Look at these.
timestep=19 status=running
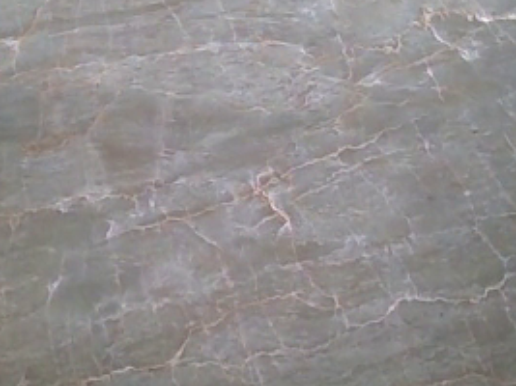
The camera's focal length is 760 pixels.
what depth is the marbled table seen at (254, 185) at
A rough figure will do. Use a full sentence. From where the picture was taken, the marbled table seen at (254, 185) is about 22 centimeters away.
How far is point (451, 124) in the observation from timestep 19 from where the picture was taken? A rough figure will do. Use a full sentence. The distance between the lens and point (451, 124) in the observation from timestep 19 is 23 centimeters.
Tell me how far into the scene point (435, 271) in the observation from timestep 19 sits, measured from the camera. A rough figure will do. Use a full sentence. The camera's distance to point (435, 271) in the observation from timestep 19 comes out to 19 centimeters.
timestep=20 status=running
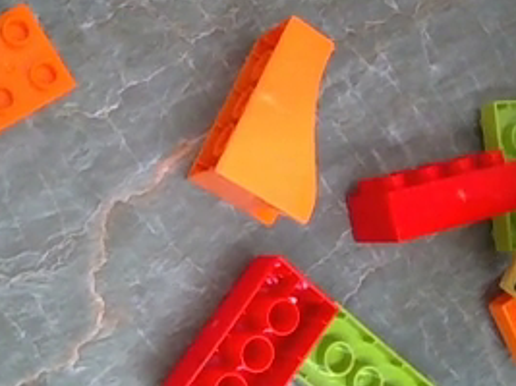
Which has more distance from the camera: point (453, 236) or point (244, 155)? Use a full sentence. Of point (244, 155) and point (453, 236), the one with the larger depth is point (453, 236).
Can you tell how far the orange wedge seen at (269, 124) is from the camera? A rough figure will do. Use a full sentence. The estimated depth of the orange wedge seen at (269, 124) from the camera is 26 centimeters.
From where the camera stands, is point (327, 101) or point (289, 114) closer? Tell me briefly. Depth-wise, of point (327, 101) and point (289, 114), the nearer is point (289, 114).
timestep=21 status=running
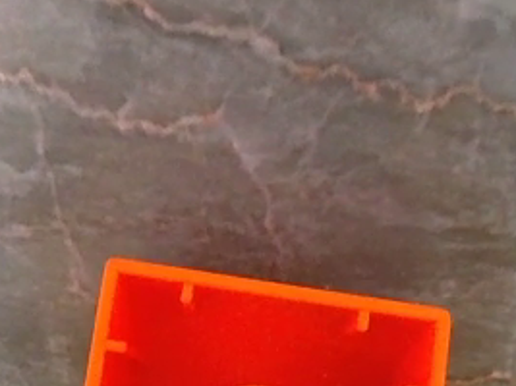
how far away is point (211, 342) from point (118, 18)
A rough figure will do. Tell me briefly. Between point (118, 18) and point (211, 342), the distance is 3 centimeters.
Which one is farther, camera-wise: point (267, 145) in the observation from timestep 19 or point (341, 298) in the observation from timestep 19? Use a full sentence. Between point (267, 145) in the observation from timestep 19 and point (341, 298) in the observation from timestep 19, the object deeper in the scene is point (267, 145) in the observation from timestep 19.
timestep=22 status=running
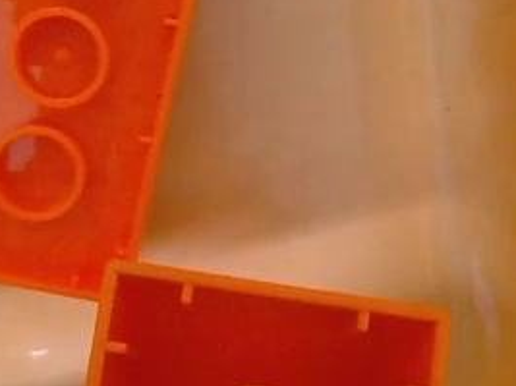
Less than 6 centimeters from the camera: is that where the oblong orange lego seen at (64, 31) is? No.
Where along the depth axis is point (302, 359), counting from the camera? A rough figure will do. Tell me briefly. Point (302, 359) lies at roughly 7 centimeters from the camera.
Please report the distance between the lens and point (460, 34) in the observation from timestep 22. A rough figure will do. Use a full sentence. From the lens, point (460, 34) in the observation from timestep 22 is about 12 centimeters away.
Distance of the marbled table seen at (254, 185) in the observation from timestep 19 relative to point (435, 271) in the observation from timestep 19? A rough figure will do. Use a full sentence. The distance of point (435, 271) in the observation from timestep 19 from the marbled table seen at (254, 185) in the observation from timestep 19 is about 6 centimeters.
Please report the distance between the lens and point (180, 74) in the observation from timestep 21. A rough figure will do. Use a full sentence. Point (180, 74) in the observation from timestep 21 appears at a camera distance of 7 centimeters.
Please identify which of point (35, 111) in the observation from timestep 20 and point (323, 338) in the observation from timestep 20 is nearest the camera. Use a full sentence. Measured from the camera, the closer of point (35, 111) in the observation from timestep 20 and point (323, 338) in the observation from timestep 20 is point (35, 111) in the observation from timestep 20.
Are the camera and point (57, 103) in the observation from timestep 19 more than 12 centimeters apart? Yes.
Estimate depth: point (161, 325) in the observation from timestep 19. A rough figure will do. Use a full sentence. Measured from the camera, point (161, 325) in the observation from timestep 19 is 19 centimeters away.
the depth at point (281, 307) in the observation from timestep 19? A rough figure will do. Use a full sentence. The estimated depth of point (281, 307) in the observation from timestep 19 from the camera is 19 centimeters.
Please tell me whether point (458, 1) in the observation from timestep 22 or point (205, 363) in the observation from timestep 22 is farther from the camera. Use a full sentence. Measured from the camera, the farther of point (458, 1) in the observation from timestep 22 and point (205, 363) in the observation from timestep 22 is point (458, 1) in the observation from timestep 22.
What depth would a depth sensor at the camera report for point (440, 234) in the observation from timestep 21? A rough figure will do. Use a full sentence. The range from the camera to point (440, 234) in the observation from timestep 21 is 8 centimeters.
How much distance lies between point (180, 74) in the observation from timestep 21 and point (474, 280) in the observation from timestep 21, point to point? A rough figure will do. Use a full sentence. Measured in 3D, the distance from point (180, 74) in the observation from timestep 21 to point (474, 280) in the observation from timestep 21 is 4 centimeters.
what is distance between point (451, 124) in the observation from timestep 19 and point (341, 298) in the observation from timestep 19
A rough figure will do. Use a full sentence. In the real scene, point (451, 124) in the observation from timestep 19 and point (341, 298) in the observation from timestep 19 are separated by 7 centimeters, point to point.
